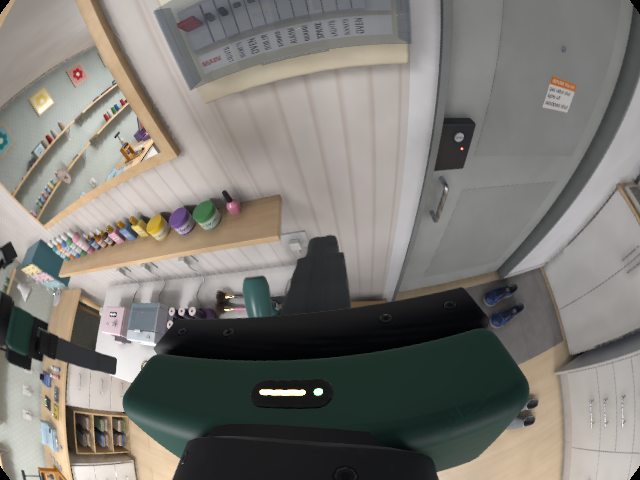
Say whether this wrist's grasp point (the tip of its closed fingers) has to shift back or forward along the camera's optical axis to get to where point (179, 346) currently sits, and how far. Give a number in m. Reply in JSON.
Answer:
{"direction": "back", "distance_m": 0.121}

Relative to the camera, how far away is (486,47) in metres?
0.302

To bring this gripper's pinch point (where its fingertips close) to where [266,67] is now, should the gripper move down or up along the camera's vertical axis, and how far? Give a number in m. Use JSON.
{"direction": "up", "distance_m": 0.249}

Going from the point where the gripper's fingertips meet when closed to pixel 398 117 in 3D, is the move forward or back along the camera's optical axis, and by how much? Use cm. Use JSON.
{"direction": "forward", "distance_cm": 23.0}

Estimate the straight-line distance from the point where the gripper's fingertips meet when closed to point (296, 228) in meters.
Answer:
0.532

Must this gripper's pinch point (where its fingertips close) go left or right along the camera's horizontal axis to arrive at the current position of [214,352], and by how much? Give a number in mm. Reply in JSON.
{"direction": "left", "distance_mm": 36}

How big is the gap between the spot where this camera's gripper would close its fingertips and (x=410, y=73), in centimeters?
38.0

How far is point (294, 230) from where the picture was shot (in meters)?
0.718

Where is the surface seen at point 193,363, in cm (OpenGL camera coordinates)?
(-3.7, -3.6, -5.6)

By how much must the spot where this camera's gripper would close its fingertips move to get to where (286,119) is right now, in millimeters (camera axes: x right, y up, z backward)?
(-69, 240, -226)

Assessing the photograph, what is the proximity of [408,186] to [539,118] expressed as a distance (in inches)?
20.11

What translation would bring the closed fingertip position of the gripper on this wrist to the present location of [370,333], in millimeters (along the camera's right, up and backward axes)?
(10, -18, 125)

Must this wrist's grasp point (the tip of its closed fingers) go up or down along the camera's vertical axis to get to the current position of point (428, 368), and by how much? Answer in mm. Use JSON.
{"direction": "down", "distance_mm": 21}

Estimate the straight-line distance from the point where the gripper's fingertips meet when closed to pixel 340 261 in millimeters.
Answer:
53

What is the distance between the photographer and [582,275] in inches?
33.70

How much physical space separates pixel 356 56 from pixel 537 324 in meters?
1.954

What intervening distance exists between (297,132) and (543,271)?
2101mm

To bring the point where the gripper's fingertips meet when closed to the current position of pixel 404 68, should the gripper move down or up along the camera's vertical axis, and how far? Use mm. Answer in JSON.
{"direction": "up", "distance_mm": 315}

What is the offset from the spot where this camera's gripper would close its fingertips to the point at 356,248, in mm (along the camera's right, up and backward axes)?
(126, -22, -649)

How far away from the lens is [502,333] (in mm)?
1174
